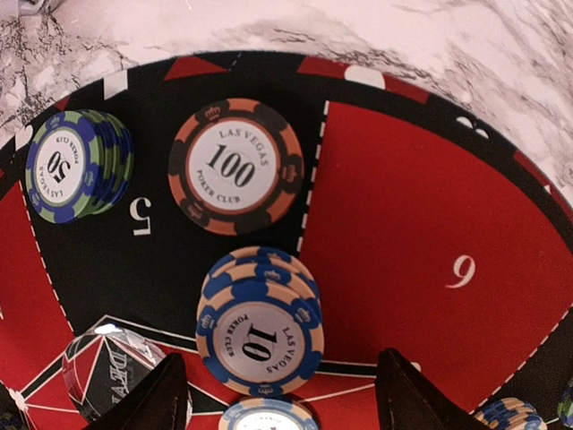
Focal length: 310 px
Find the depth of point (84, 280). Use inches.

about 4.2 in

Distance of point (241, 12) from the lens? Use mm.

about 101 mm

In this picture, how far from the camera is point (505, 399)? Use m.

about 0.092 m

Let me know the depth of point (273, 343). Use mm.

about 87 mm

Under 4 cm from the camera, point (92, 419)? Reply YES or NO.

NO

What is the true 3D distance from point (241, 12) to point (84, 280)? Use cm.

about 12.3 cm

